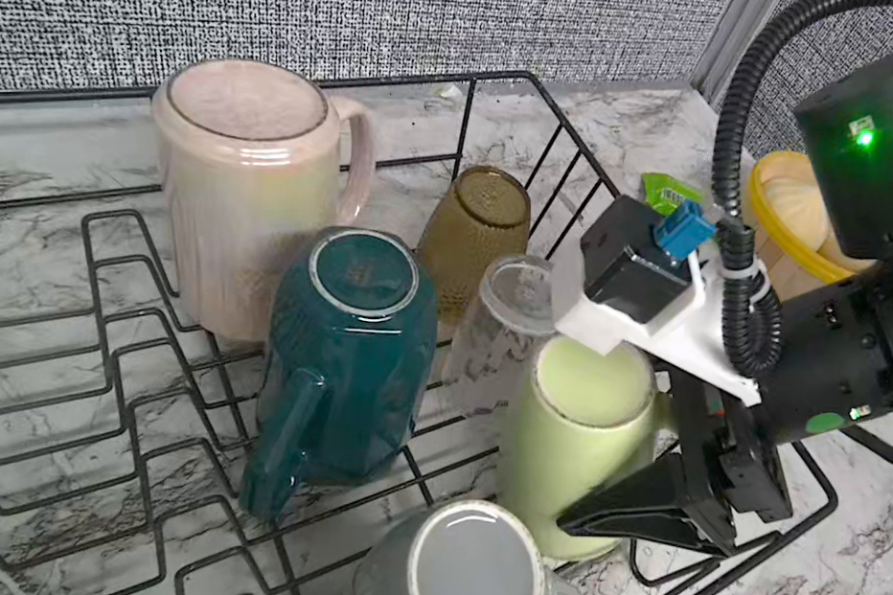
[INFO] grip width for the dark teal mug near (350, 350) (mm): 68
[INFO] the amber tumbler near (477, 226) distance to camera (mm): 372
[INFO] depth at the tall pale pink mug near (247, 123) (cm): 29.4
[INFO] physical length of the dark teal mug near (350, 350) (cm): 11.4
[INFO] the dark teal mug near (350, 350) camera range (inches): 10.3
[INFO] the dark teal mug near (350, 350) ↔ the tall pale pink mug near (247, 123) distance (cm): 11.7
